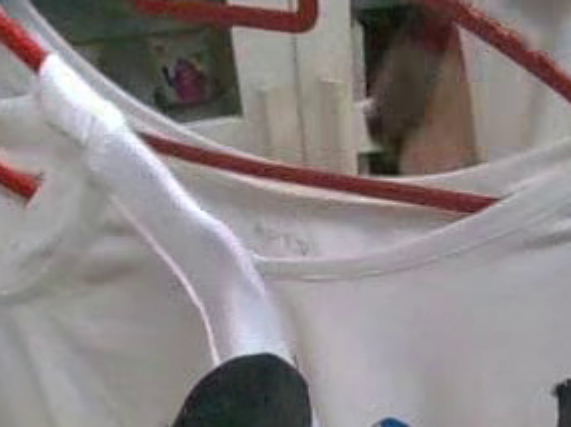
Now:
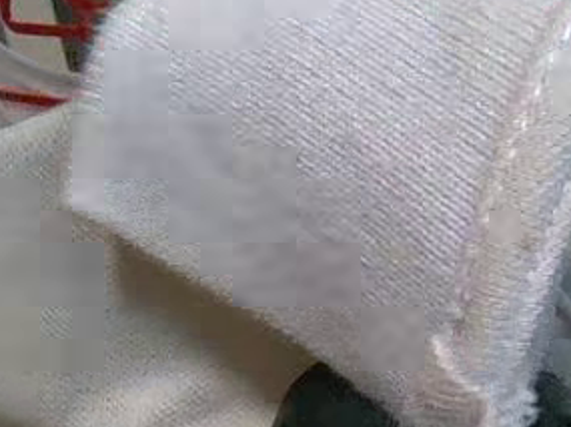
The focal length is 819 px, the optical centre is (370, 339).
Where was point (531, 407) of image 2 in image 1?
moved
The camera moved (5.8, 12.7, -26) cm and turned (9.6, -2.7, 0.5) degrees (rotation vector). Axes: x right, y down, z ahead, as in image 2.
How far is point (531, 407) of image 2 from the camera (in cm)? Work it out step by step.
Match in image 1: it moved, so can't triangulate
Depth ≈ 7.4 cm
